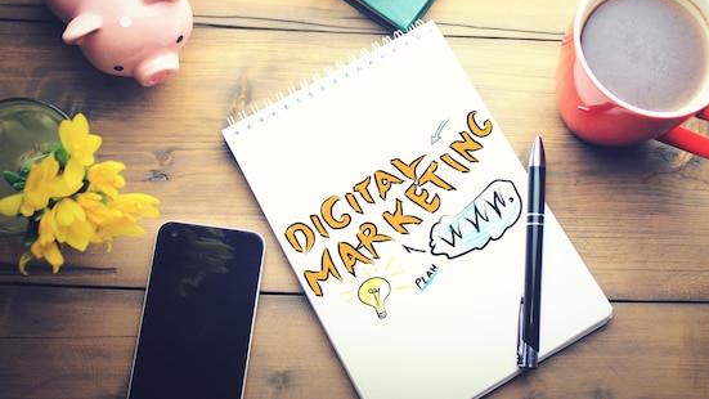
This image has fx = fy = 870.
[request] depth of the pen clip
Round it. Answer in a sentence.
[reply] That's 51 cm.
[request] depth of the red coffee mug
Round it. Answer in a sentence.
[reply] That's 46 cm.
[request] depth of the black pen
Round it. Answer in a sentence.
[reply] That's 52 cm.
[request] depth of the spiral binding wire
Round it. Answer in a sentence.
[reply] That's 54 cm.
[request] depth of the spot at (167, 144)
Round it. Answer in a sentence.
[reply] That's 53 cm.
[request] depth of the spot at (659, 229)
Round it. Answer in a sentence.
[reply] That's 54 cm.
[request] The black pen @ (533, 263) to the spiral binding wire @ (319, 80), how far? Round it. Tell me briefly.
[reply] Roughly 17 cm.
